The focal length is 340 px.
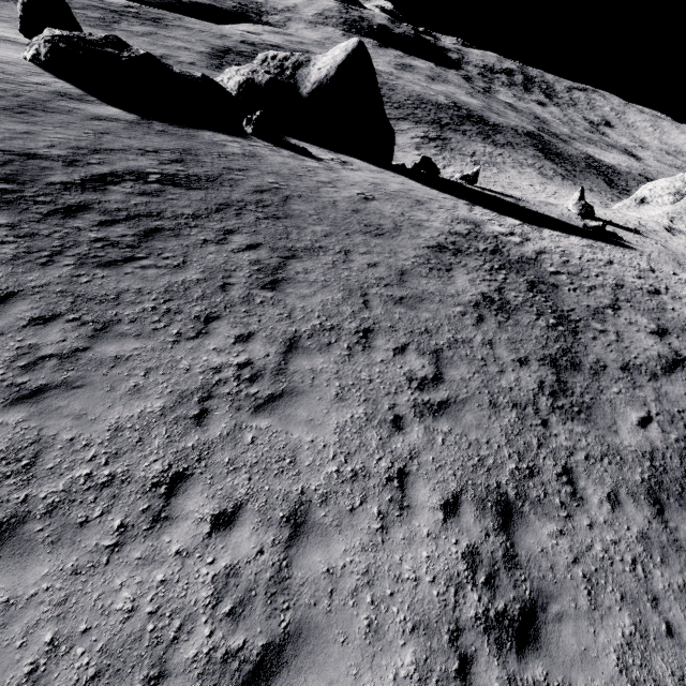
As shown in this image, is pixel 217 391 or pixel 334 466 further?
pixel 217 391

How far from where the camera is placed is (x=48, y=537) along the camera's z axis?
4.82 meters

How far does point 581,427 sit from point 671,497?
225cm

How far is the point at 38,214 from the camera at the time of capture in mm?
9469

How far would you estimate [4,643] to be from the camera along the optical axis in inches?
159

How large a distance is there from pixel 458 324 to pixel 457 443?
177 inches

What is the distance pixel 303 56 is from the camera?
25.1 m

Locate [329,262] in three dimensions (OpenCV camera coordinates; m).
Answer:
(-0.46, -2.75, 11.65)

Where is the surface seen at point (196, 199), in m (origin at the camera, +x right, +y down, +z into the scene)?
(-5.20, -5.09, 12.20)

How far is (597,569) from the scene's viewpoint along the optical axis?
6.42 m

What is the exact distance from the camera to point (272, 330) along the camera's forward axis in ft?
28.7

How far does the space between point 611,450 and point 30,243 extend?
15.6 meters

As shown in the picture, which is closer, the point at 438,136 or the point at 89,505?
the point at 89,505

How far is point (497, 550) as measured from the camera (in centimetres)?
623

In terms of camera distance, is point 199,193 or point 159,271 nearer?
point 159,271

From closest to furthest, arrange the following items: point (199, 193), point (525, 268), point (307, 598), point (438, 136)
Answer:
point (307, 598), point (199, 193), point (525, 268), point (438, 136)

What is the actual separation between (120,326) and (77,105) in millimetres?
14101

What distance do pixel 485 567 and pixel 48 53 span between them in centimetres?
2767

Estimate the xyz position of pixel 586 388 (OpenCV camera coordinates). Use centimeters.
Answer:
(733, 137, 1031)

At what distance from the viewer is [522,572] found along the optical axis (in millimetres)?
6051

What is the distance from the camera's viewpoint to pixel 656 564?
679cm

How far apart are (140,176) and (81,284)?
623 cm

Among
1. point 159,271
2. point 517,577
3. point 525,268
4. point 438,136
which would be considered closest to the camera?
point 517,577
